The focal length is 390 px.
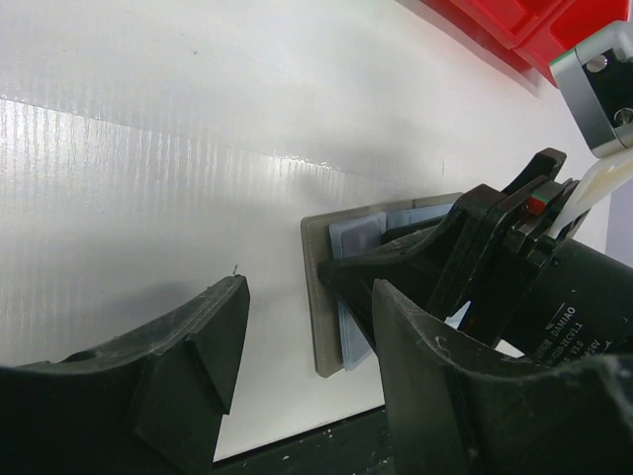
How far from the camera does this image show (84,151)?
0.518 feet

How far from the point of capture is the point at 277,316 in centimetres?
22.7

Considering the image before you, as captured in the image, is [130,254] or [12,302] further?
[130,254]

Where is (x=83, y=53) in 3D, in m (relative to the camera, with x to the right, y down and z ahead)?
(-0.096, -0.076, 0.155)

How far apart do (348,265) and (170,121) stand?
0.386 ft

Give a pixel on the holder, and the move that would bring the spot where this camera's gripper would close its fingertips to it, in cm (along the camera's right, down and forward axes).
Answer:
[326,297], offset (0.8, 2.0, 10.0)

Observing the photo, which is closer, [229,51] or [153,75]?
[153,75]

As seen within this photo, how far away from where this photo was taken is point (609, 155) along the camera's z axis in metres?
0.139

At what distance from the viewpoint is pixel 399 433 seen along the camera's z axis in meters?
0.093

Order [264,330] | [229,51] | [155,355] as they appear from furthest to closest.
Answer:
[264,330]
[229,51]
[155,355]

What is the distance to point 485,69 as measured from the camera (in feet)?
1.153

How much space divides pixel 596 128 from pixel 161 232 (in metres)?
0.182

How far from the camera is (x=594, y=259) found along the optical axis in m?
0.159

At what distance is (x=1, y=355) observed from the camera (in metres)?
0.147

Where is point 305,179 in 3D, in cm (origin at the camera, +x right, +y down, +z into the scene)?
(-0.9, -3.7, 23.1)

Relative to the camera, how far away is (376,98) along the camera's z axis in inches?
10.40

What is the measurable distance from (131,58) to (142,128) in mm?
29

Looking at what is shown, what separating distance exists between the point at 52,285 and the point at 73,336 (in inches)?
0.93
